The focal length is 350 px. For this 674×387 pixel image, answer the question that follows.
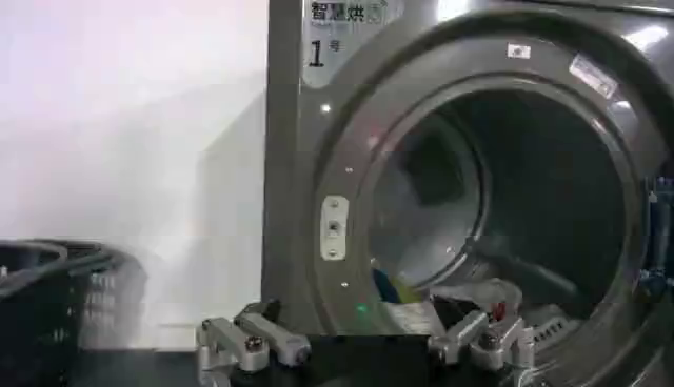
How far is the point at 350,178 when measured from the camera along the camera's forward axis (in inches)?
6.49

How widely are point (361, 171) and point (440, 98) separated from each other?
0.06 meters

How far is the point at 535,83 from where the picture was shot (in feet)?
0.63

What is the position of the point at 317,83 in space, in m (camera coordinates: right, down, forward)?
(-0.008, -0.049, 0.155)

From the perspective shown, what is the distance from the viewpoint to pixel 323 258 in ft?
0.58

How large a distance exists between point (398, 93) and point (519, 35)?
8.3 cm

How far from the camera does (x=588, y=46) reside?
189 millimetres

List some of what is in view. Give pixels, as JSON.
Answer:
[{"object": "clothes", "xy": [407, 289]}]

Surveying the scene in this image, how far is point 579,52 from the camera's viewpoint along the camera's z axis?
0.19 meters

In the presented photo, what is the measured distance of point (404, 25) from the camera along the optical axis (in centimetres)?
16.0

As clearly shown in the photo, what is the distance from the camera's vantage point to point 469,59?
0.582 ft

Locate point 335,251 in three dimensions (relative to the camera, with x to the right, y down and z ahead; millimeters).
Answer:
(0, 29, 177)

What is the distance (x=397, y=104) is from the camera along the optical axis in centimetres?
16.8
